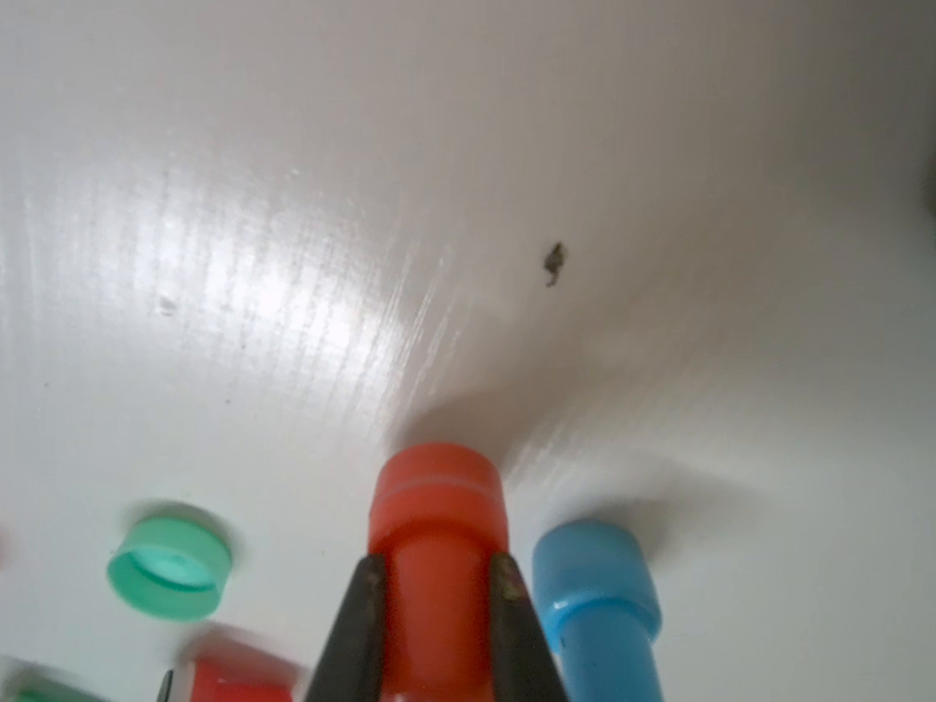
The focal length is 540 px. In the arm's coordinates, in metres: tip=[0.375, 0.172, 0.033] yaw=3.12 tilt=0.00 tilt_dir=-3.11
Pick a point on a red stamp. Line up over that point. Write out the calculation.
Red stamp: at (437, 495)
Going straight down, the gripper lands at: (440, 595)
Error right in the image ≈ 0.000 m
Error up in the image ≈ 0.015 m
Image right, in the arm's axes = (cos(yaw), sin(yaw)) = (cos(3.12), sin(3.12)) = (-1.000, 0.022)
Image up, in the arm's axes = (-sin(yaw), cos(yaw)) = (-0.022, -1.000)
Move = error right * image right + error up * image up = 0.000 * (-1.000, 0.022) + 0.015 * (-0.022, -1.000) = (0.000, -0.015) m
Target = tip + move = (0.375, 0.172) + (0.000, -0.015) = (0.375, 0.157) m
Length of the move = sqrt(0.000^2 + (-0.015)^2) = 0.015 m
Lined up before the move (within 0.02 m)? 0.015 < 0.02, so yes
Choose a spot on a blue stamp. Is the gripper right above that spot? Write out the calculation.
Blue stamp: at (595, 591)
Going straight down, the gripper lands at: (440, 595)
Error right in the image ≈ 0.032 m
Error up in the image ≈ -0.013 m
Image right, in the arm's axes = (cos(yaw), sin(yaw)) = (cos(3.12), sin(3.12)) = (-1.000, 0.022)
Image up, in the arm's axes = (-sin(yaw), cos(yaw)) = (-0.022, -1.000)
Move = error right * image right + error up * image up = 0.032 * (-1.000, 0.022) + (-0.013) * (-0.022, -1.000) = (-0.032, 0.014) m
Target = tip + move = (0.375, 0.172) + (-0.032, 0.014) = (0.343, 0.186) m
Length of the move = sqrt((-0.032)^2 + 0.014^2) = 0.035 m
Lined up (within 0.02 m)? 0.035 >= 0.02, so no
